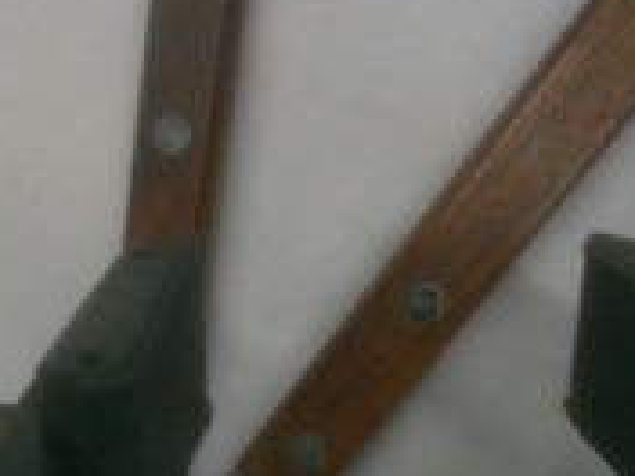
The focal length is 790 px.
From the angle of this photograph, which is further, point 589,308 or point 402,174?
point 402,174

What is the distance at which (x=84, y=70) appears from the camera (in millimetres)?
136

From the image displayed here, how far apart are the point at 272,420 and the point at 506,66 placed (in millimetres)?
68

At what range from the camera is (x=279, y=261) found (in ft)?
0.423

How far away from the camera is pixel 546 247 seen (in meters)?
0.124

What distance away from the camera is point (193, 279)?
0.090 m

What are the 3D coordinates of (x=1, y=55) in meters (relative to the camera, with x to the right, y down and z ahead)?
(-0.056, -0.032, 0.138)

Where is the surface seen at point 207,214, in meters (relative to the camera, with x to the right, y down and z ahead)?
(-0.017, -0.004, 0.124)

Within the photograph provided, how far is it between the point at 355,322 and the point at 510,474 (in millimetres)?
34

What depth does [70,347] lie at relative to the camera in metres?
0.073

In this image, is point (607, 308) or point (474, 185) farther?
point (474, 185)

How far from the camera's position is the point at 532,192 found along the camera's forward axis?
0.116m

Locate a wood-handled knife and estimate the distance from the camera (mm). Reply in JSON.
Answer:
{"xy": [460, 254], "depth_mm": 117}

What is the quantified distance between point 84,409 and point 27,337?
0.071 metres

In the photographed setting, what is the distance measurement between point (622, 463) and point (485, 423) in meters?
0.036

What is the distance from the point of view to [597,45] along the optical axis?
0.116 meters

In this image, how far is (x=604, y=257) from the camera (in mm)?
90

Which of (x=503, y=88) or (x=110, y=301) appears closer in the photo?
(x=110, y=301)

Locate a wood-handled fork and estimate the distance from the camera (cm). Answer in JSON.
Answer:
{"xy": [189, 37], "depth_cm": 12.4}
